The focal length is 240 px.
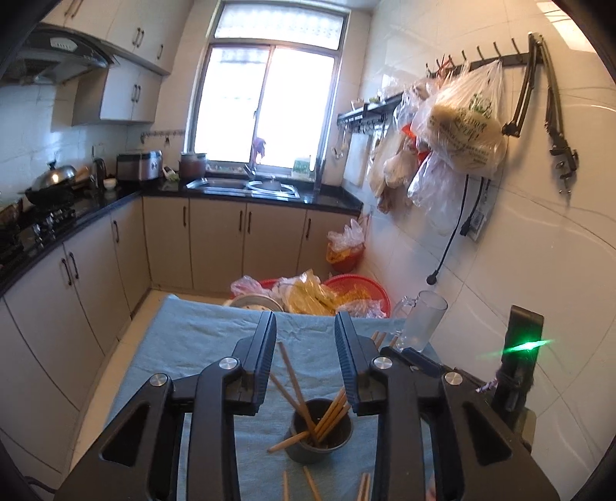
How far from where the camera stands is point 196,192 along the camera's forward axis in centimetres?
130.4

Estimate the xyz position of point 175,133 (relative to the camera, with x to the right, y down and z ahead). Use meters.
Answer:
(-1.079, -1.020, 1.540)

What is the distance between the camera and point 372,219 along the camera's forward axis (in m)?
1.291

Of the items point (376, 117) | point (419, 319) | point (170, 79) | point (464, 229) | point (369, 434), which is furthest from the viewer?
point (170, 79)

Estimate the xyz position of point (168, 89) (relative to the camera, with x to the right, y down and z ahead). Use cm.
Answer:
(-114.9, -139.1, 134.6)

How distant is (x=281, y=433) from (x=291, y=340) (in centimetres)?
22.6

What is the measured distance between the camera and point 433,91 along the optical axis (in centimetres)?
53.6

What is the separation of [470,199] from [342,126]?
1.366 m

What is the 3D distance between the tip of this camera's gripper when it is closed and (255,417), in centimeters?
31.4

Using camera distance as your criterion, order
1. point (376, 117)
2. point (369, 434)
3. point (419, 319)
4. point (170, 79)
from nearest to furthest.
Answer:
point (369, 434)
point (419, 319)
point (376, 117)
point (170, 79)

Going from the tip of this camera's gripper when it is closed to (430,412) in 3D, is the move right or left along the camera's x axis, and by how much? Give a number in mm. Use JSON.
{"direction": "right", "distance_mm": 41}

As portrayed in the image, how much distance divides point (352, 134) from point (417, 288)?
129.1cm

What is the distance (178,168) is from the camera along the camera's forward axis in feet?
5.073

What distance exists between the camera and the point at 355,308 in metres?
0.936

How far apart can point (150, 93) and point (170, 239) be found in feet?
3.999

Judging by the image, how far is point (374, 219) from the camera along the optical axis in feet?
4.121

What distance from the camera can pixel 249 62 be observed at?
1464 mm

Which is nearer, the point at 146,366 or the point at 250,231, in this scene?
the point at 146,366

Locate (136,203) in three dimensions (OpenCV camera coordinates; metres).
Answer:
(-1.060, -0.335, 1.175)

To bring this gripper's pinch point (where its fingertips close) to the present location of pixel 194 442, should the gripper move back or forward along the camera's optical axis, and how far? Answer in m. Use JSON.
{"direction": "back", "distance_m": 0.086}

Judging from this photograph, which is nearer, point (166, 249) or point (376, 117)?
point (376, 117)

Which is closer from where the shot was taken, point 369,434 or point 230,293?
point 369,434

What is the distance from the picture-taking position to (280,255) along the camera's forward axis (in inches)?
60.77

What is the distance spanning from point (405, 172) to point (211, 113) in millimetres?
1674

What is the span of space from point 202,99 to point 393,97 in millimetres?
1598

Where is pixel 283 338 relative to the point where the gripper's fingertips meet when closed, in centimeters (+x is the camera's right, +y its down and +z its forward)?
(-5.1, 14.8, 38.2)

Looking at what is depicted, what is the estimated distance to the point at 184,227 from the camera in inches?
54.30
